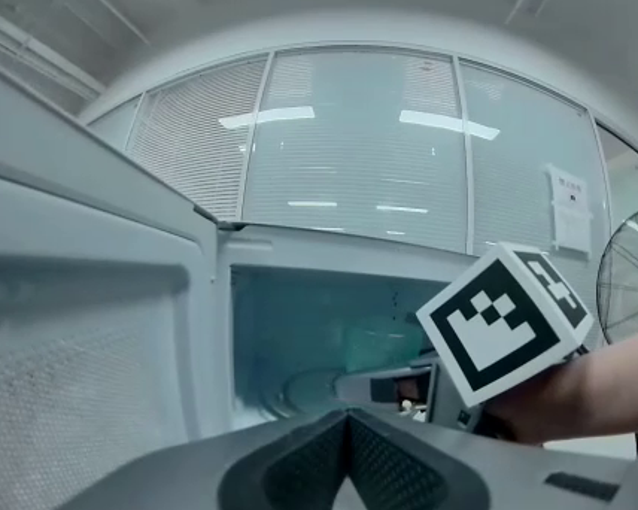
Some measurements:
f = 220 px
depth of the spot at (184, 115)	1.313 m.
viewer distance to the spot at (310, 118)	1.130 m.
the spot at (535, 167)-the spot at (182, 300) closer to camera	The spot at (182, 300).
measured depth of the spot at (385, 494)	0.054 m.
